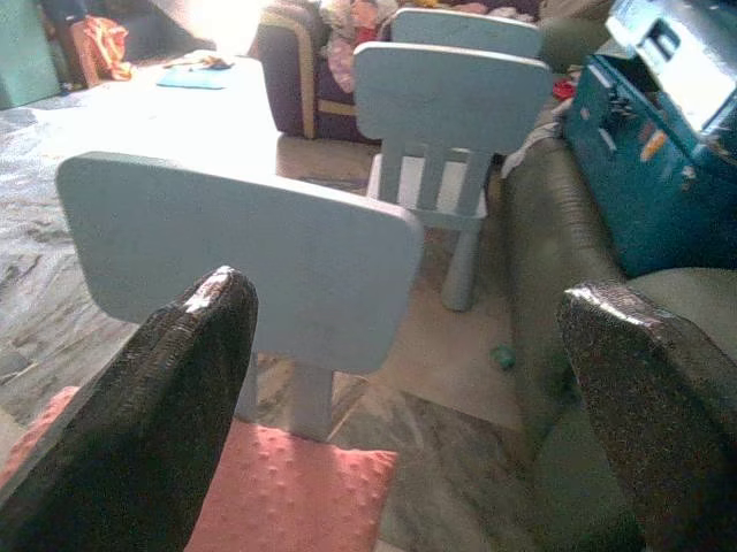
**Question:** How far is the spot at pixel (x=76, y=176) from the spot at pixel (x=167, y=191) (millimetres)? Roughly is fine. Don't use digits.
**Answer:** Ninety-eight millimetres

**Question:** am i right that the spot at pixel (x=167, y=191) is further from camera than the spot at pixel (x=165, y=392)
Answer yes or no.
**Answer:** Yes

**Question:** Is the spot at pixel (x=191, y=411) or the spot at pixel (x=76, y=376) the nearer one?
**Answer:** The spot at pixel (x=191, y=411)

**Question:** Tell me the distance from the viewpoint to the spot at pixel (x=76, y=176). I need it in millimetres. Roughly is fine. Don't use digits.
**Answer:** Four hundred sixty-one millimetres

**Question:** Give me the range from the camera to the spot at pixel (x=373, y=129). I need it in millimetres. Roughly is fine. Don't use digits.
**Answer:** Nine hundred seventy-six millimetres

